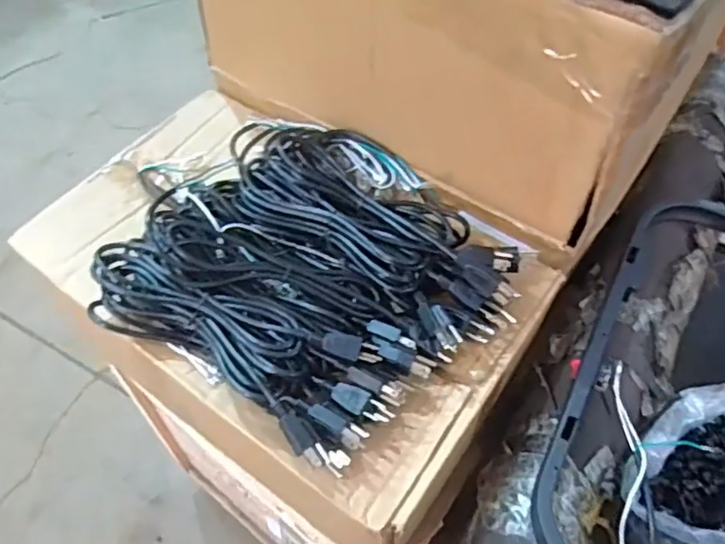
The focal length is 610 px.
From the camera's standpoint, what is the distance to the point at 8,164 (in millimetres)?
2072

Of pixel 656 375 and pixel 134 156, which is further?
pixel 134 156

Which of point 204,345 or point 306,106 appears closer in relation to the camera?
point 204,345

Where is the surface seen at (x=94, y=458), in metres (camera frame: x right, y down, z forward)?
(-0.662, 0.459, 1.478)

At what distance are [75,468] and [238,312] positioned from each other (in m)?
1.13

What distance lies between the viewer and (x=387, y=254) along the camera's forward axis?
0.65 m

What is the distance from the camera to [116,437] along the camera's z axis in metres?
1.50

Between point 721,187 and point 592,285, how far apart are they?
0.825 ft

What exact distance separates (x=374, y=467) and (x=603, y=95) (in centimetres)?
37.6

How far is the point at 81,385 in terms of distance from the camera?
5.119 feet

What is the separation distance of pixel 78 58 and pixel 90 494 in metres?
1.70

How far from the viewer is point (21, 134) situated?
2.23 metres

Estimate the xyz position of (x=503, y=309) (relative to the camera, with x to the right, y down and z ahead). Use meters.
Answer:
(0.144, 0.039, 0.639)

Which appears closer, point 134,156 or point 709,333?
point 134,156

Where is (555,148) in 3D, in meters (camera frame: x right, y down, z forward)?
(0.177, -0.114, 0.575)

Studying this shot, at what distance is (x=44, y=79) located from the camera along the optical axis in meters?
2.28

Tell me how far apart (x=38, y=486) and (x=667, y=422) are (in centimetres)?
139.6

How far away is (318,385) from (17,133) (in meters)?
2.15

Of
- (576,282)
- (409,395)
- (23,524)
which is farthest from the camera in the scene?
(23,524)

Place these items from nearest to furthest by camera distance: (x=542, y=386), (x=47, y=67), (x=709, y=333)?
(x=542, y=386) < (x=709, y=333) < (x=47, y=67)

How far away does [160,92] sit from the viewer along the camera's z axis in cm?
251.9

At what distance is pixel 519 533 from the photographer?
0.58 metres

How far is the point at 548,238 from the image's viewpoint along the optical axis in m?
0.66
